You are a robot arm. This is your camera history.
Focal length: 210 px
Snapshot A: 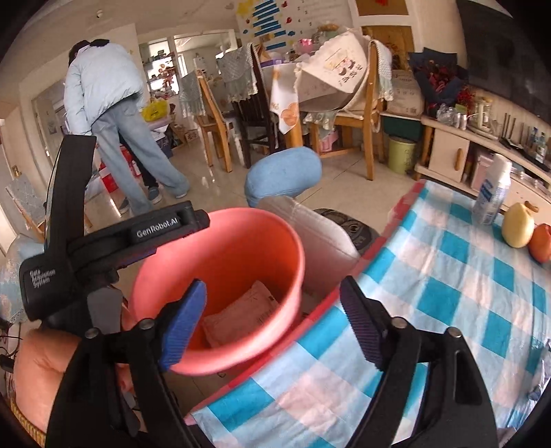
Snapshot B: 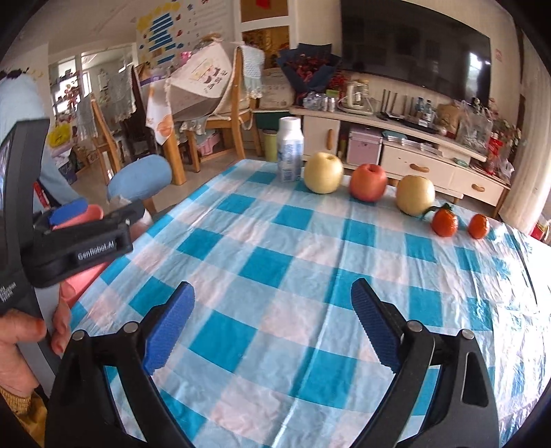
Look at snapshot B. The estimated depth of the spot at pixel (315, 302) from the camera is 229 mm.
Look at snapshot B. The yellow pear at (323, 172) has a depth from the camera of 369 mm.
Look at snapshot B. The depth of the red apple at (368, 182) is 353 mm.
